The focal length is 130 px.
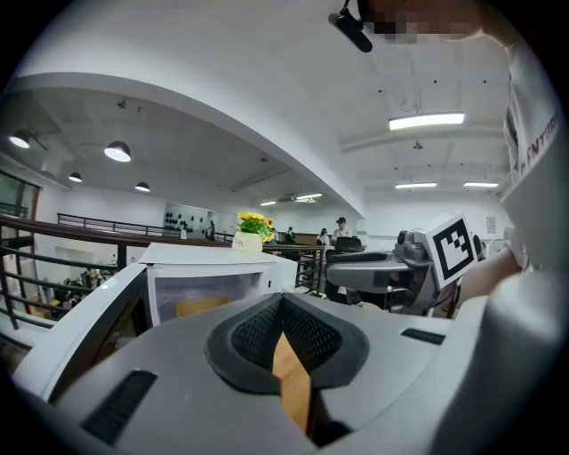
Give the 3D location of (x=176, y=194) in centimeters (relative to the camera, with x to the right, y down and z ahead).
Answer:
(-370.1, -118.6, 387.2)

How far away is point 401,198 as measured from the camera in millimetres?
3902

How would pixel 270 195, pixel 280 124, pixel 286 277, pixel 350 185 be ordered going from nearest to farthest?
1. pixel 286 277
2. pixel 280 124
3. pixel 350 185
4. pixel 270 195

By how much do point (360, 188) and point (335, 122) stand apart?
2.621 metres

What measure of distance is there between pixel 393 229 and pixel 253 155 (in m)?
5.122

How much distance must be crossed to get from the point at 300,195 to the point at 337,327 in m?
5.304

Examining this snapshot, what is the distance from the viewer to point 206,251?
404 mm

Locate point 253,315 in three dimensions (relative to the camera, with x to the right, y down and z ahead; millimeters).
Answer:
(-18, 54, 72)

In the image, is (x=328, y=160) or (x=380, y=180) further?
(x=380, y=180)

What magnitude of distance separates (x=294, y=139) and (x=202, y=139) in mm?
2288

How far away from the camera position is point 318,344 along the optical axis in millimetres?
63

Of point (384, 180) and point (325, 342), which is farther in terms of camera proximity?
point (384, 180)

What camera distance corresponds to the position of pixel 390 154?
2606 mm

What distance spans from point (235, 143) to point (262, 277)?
10.709ft

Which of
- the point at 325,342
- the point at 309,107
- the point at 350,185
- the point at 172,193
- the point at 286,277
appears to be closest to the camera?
the point at 325,342

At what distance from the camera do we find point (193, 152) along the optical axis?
111.42 inches

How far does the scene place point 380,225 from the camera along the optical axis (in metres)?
4.292

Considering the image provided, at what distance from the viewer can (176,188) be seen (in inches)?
150.61

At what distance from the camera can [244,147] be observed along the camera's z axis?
282.7 cm

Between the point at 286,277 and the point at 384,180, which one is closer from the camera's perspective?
the point at 286,277

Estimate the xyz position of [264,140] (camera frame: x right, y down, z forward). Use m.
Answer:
(-0.205, -0.970, 1.324)

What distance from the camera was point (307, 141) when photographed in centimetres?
185.7

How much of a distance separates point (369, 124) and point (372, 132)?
258 millimetres
